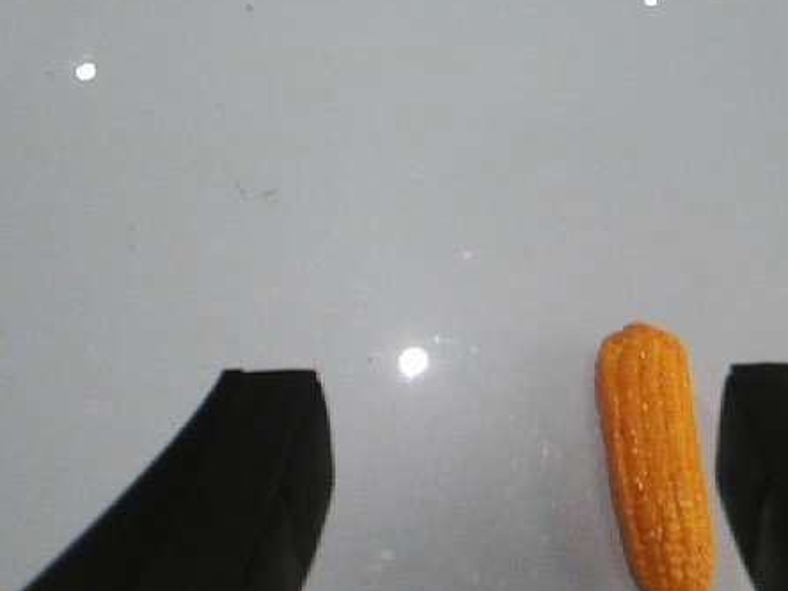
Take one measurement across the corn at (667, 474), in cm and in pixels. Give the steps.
Physical size: about 4.1 cm
Endpoints: (608, 483), (701, 469)
Size in pixels = sqrt((701 - 608)^2 + (483 - 469)^2) = 94 px
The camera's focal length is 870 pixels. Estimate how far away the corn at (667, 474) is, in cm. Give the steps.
Distance = focal length * physical size / size in pixels = 870 * 4.1 / 94 = 37.9 cm
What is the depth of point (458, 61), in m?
0.646
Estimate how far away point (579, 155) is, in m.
0.568
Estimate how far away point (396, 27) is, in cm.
68.4
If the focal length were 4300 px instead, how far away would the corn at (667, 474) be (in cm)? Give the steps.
Distance = focal length * physical size / size in pixels = 4300 * 4.1 / 94 = 187.6 cm
